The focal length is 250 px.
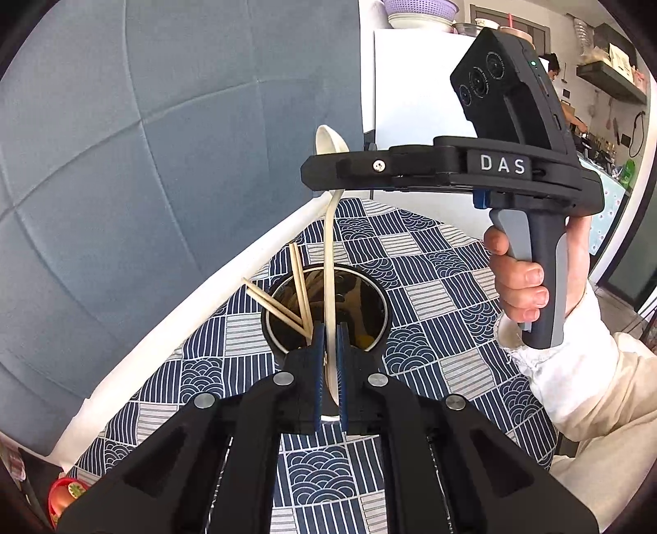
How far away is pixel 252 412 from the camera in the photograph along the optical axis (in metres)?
0.06

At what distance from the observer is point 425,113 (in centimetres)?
60.0

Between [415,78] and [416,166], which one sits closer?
[416,166]

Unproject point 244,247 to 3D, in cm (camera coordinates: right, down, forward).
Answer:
(-16.5, -4.0, 48.7)

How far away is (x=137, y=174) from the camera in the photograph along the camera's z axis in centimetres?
24.7

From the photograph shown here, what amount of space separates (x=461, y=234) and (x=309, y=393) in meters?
0.55

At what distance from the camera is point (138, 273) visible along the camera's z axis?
30.1cm

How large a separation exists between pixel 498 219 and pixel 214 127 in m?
0.38

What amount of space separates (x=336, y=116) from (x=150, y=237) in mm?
498

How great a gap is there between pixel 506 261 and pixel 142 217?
0.40 m

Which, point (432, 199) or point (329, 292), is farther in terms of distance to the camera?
point (432, 199)

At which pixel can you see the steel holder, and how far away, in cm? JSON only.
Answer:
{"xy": [361, 306], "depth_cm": 22.8}

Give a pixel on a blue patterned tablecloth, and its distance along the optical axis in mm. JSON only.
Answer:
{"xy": [430, 263], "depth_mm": 456}

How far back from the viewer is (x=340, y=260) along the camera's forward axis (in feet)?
1.55

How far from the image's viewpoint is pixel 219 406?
0.07 m

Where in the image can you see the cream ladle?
[331,247]

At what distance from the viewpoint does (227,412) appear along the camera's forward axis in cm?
6.8

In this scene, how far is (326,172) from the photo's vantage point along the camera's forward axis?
0.12 meters

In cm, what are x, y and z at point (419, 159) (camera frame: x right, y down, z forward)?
(4.0, -4.7, 9.8)

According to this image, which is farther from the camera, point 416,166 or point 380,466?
point 380,466
